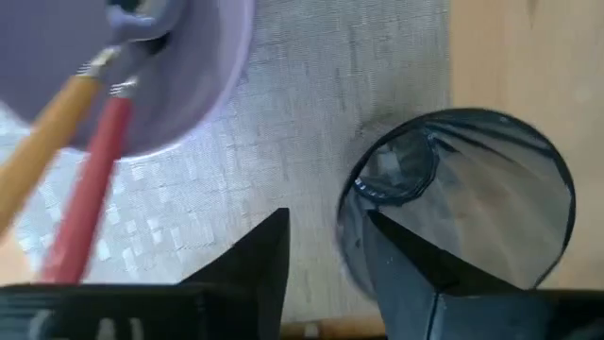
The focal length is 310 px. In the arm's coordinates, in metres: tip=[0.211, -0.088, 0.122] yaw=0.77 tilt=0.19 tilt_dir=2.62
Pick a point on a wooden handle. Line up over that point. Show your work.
Wooden handle: pixel (47, 142)
Where the gripper would land: (327, 171)
Gap right in the picture ≈ -0.121 m
Gap up in the picture ≈ 0.029 m
Picture right, in the arm's axes = (cos(yaw), sin(yaw)) = (cos(0.77), sin(0.77)) = (0.718, 0.696)
Picture up, in the arm's axes = (-sin(yaw), cos(yaw)) = (-0.696, 0.718)
Move = gap right × picture right + gap up × picture up = -0.121 × (0.718, 0.696) + 0.029 × (-0.696, 0.718) = (-0.107, -0.063) m
Target = tip + move = (0.211, -0.088) + (-0.107, -0.063) = (0.104, -0.151) m
Length of the move = √((-0.107)² + (-0.063)²) = 0.124 m
Already lined up (within 0.02 m)? 0.124 ≥ 0.02, so no
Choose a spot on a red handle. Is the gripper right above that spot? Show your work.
Red handle: pixel (90, 193)
Where the gripper would land: (327, 171)
Gap right in the picture ≈ -0.105 m
Gap up in the picture ≈ 0.006 m (measured parallel to the ground, though from here the point appears below the landing spot)
Picture right, in the arm's axes = (cos(yaw), sin(yaw)) = (cos(0.77), sin(0.77)) = (0.718, 0.696)
Picture up, in the arm's axes = (-sin(yaw), cos(yaw)) = (-0.696, 0.718)
Move = gap right × picture right + gap up × picture up = -0.105 × (0.718, 0.696) + 0.006 × (-0.696, 0.718) = (-0.080, -0.069) m
Target = tip + move = (0.211, -0.088) + (-0.080, -0.069) = (0.131, -0.157) m
Length of the move = √((-0.080)² + (-0.069)²) = 0.106 m
Lined up (within 0.02 m)? 0.106 ≥ 0.02, so no
